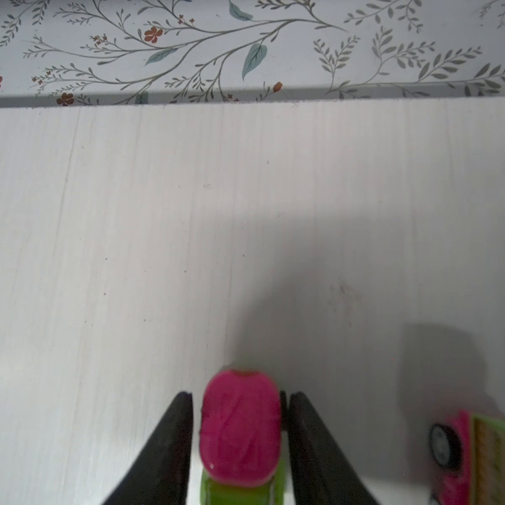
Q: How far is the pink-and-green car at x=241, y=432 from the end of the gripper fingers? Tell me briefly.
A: Looks like 1.2cm.
